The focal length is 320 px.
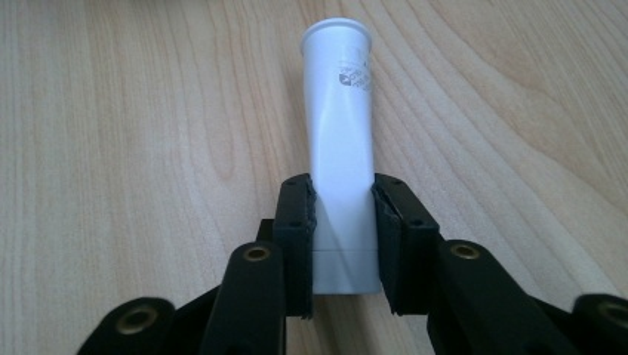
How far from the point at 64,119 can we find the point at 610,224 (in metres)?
0.206

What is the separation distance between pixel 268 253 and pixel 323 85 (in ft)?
0.157

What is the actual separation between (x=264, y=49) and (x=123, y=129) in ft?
0.212

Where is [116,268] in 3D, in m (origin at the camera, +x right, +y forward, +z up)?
(-0.066, 0.107, -0.030)

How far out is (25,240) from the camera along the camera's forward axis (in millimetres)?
110

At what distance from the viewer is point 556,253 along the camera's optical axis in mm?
109

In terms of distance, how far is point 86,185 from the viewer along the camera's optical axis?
116mm

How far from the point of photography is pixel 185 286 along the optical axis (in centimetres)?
10.5

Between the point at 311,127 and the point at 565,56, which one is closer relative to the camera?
the point at 311,127

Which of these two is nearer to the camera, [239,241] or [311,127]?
[311,127]

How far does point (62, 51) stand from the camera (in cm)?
13.6

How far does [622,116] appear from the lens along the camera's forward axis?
126 millimetres

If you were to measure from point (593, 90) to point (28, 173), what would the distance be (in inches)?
8.70

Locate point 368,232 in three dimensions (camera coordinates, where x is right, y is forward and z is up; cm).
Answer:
(1.3, 7.7, -1.3)

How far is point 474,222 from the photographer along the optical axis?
11.2 centimetres

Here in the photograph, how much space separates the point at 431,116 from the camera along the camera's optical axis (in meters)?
0.126

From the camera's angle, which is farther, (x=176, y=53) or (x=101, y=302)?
(x=176, y=53)

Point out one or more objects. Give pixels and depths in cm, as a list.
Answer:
- tube (341, 139): 8.3 cm
